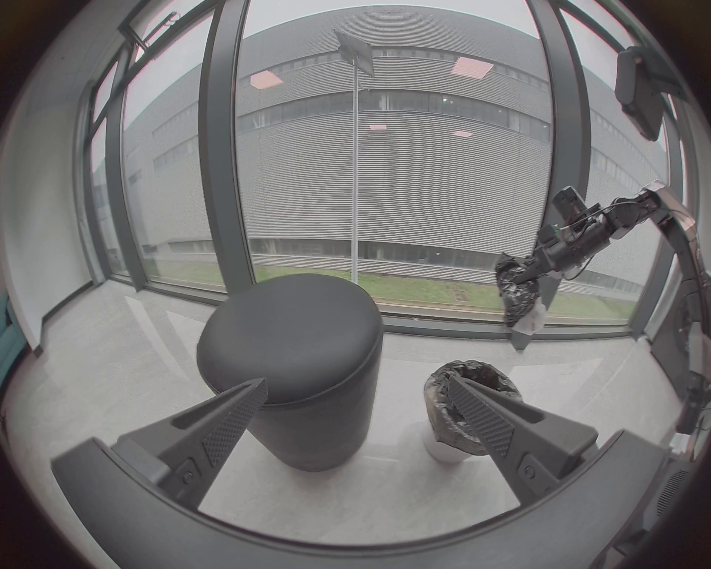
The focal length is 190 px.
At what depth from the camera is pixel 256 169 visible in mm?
641

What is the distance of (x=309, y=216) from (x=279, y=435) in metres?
0.68

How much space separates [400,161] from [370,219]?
0.23 metres

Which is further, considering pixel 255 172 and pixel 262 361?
pixel 255 172

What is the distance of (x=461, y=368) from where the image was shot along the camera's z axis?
41.6cm

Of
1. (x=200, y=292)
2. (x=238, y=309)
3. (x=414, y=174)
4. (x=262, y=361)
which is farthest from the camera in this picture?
(x=200, y=292)

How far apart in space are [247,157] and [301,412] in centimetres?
89.3

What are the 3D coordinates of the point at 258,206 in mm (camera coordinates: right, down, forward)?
(-400, -330, 708)

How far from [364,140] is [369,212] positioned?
24.9 centimetres

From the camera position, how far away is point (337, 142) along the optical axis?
22.20 inches

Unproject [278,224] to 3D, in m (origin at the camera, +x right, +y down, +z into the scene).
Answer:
(-0.307, -0.249, 0.720)

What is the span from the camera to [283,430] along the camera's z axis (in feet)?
0.58

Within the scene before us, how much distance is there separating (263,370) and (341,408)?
0.10 metres

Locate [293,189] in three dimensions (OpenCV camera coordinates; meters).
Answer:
(-0.230, -0.364, 0.650)

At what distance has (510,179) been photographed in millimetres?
497

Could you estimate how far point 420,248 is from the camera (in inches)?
27.08

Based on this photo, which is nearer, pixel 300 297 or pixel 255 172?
pixel 300 297

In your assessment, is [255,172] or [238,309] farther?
[255,172]

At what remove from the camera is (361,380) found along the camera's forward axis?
8.39 inches

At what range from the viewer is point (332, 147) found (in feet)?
1.89

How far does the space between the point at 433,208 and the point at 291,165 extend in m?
0.54

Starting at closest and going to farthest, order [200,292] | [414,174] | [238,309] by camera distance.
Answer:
[238,309]
[414,174]
[200,292]

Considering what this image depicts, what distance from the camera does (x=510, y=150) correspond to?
44.8cm
